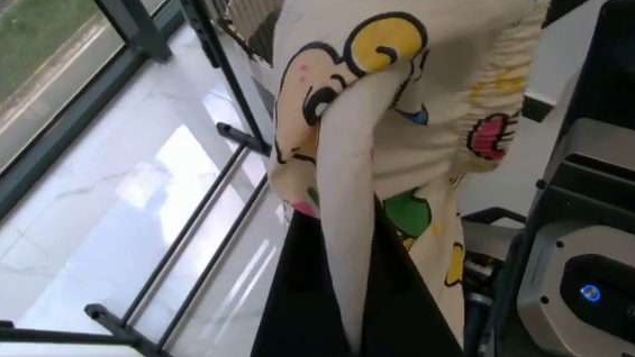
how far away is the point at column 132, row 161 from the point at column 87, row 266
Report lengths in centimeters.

I'd say 41.6 centimeters.

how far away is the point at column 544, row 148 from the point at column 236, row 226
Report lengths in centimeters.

I'd say 108.2 centimeters.

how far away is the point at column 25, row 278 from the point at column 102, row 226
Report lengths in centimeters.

I'd say 30.7 centimeters.

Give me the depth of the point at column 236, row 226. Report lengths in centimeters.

Estimated at 123.0 centimeters.

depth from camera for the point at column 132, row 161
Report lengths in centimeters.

About 138.0 centimeters.

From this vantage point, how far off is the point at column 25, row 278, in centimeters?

It's 120.5 centimeters away.

